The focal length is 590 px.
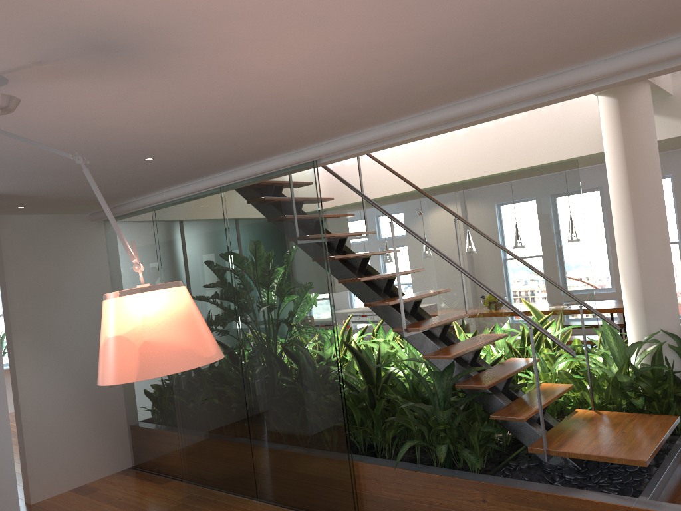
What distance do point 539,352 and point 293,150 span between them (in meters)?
2.56

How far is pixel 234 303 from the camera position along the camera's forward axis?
168 inches

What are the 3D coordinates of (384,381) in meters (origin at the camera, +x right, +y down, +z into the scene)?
(0.31, 0.89, 4.18)

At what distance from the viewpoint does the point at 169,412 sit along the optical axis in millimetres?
4956

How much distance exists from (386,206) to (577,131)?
7.01 ft

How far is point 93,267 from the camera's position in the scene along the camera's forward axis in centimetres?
533

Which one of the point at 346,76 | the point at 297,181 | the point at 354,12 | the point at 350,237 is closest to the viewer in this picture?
the point at 354,12

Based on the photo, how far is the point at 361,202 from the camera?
656 cm

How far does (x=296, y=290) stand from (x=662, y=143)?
3177mm

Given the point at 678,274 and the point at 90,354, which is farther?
the point at 678,274

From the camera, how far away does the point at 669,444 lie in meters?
3.50

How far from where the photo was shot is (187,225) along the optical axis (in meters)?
4.56

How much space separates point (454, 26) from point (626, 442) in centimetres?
233

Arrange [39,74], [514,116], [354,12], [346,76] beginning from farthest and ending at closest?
[514,116], [346,76], [39,74], [354,12]

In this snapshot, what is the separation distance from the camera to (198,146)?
3.18 m

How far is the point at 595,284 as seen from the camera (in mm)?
9528

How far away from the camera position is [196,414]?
4654mm

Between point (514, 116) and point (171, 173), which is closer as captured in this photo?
point (171, 173)

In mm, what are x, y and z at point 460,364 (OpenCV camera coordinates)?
(748, 682, 3674)

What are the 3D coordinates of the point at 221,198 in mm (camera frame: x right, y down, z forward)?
(-860, -412, 4274)

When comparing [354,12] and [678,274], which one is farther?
[678,274]

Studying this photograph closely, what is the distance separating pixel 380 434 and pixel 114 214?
297 cm

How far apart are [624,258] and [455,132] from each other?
2172 millimetres
